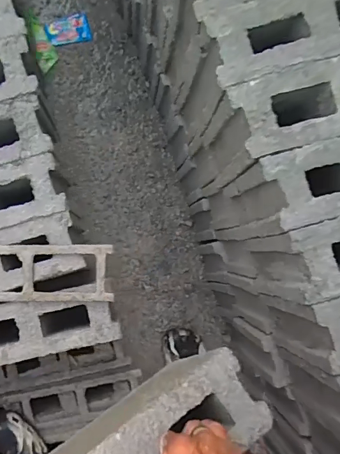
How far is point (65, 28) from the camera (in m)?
1.11
